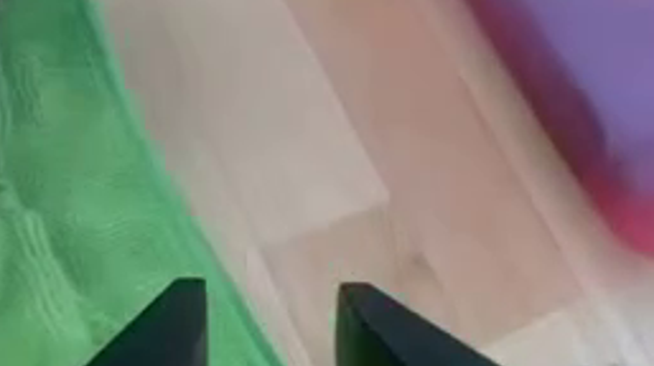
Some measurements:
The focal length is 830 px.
(1) In terms of depth, which comes first from the camera: the point at column 319, row 176 or the point at column 194, row 336?
Solution: the point at column 194, row 336
(2) How far from the point at column 652, row 100 is the point at column 553, row 153 (inches)?
Solution: approx. 1.3 inches
(3) How far does the point at column 194, row 336 sit from the point at column 319, row 176 (inches)?
Solution: approx. 6.2 inches
(4) Guess how far the point at column 286, row 16 is from the lens. In inches, please.
Solution: approx. 10.2 inches
(5) Using depth, how far is the point at column 286, row 16 from the point at column 502, row 362 (inches)?
Solution: approx. 7.7 inches
